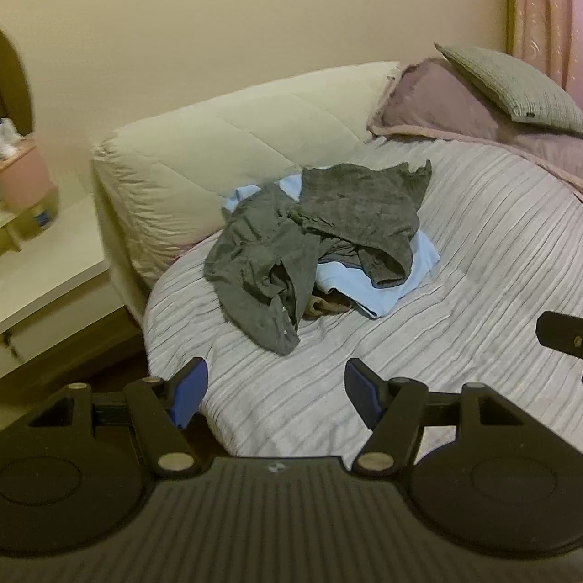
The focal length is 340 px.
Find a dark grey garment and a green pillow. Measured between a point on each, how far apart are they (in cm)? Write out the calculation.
Dark grey garment: at (362, 212), depth: about 61.8 cm
Green pillow: at (519, 88), depth: about 62.5 cm
Difference across the image: about 61.0 cm
Depth difference = 62.5 - 61.8 = 0.7 cm
Distance = sqrt(difference across the image^2 + depth difference^2) = sqrt(61.0^2 + 0.7^2) = 61.0 cm
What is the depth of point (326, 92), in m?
0.834
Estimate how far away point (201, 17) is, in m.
0.651
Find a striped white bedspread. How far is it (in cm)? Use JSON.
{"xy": [522, 249], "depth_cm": 50.2}
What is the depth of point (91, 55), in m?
0.583
